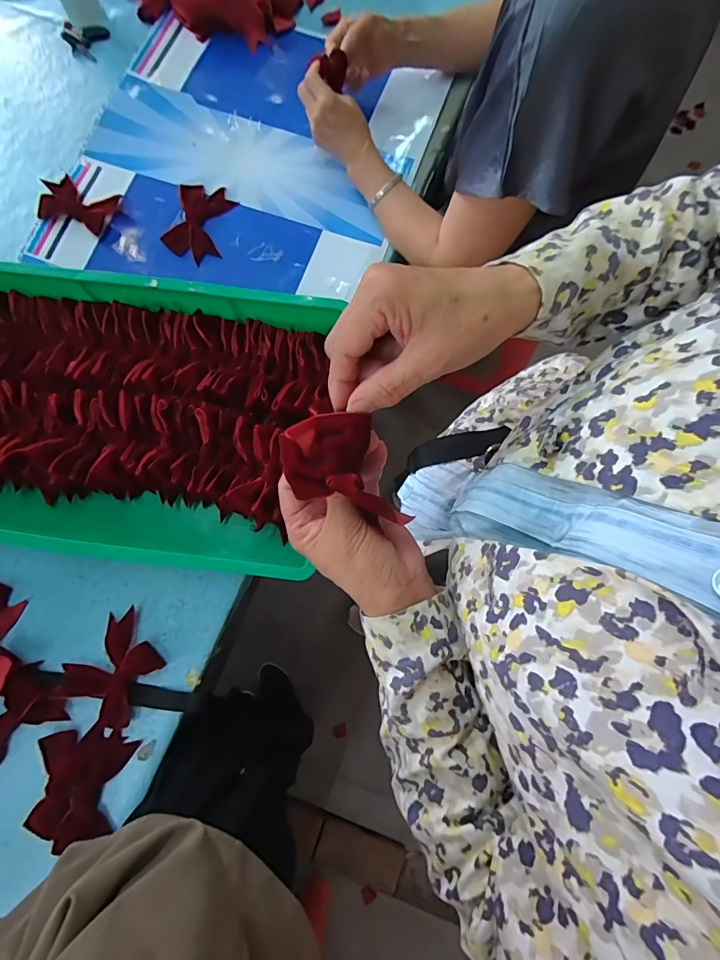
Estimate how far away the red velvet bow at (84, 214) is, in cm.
69.0
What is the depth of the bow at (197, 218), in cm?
68.5
